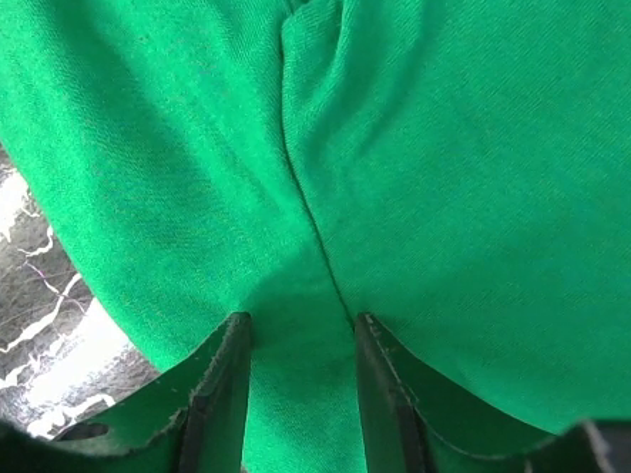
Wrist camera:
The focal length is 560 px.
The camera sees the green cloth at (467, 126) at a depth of 12.8 cm.
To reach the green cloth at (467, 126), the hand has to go right.
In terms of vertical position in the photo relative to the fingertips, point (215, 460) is further down.
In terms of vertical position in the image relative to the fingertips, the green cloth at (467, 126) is further up.
